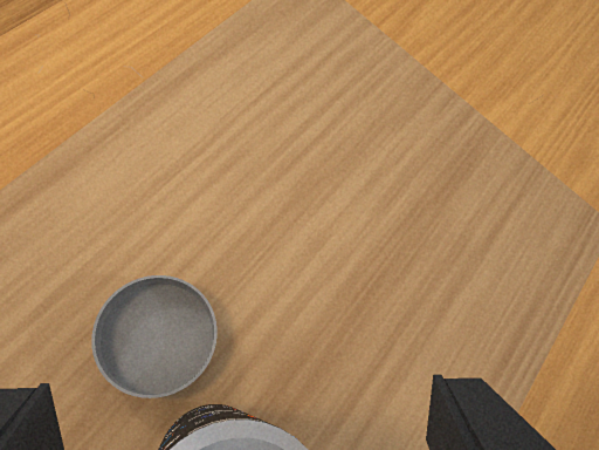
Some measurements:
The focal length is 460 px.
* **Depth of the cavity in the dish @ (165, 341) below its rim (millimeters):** 15
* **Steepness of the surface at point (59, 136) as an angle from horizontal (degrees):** 1
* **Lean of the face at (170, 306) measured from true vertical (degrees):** 90
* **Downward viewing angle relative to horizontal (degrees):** 67
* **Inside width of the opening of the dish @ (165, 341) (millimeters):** 57
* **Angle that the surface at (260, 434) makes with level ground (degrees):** 43
